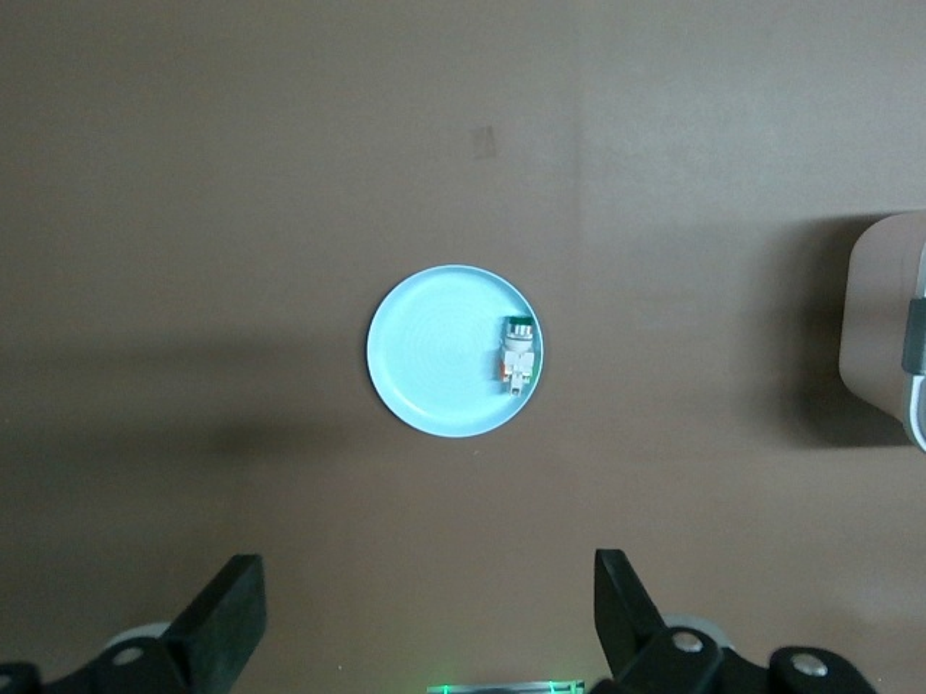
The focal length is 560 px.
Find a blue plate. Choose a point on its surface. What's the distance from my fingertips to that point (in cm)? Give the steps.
Where the fingertips would meet: at (432, 565), depth ≈ 16.4 cm
Blue plate: at (436, 331), depth ≈ 59.8 cm
Forward = object depth - fingertip depth = 59.8 - 16.4 = 43.4 cm
Right of the fingertips ≈ -2.3 cm
Down from the fingertips ≈ -8.5 cm
Distance = sqrt(forward^2 + right^2 + down^2) = sqrt(43.4^2 + (-2.3)^2 + (-8.5)^2) = 44.3 cm
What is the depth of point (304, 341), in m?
0.602
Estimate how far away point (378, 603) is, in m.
0.669
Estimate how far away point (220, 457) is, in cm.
62.8
